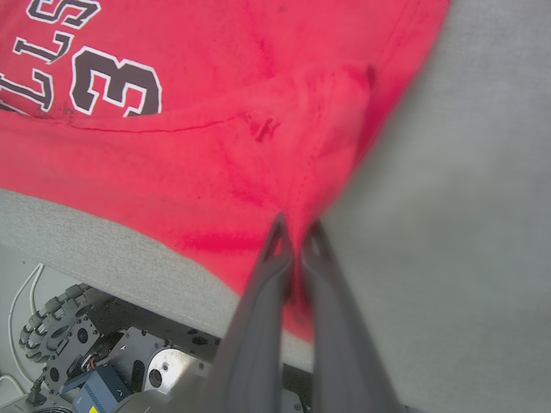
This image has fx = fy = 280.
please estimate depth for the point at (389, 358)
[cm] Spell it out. fourteen centimetres
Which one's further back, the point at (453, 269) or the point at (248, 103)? the point at (248, 103)
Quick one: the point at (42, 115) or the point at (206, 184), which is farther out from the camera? the point at (42, 115)
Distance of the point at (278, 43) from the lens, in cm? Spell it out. fifteen centimetres
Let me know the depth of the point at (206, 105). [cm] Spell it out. sixteen centimetres
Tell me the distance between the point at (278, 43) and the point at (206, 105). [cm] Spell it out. five centimetres
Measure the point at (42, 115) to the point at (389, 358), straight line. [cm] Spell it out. twenty-eight centimetres
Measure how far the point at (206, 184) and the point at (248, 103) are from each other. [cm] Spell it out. five centimetres
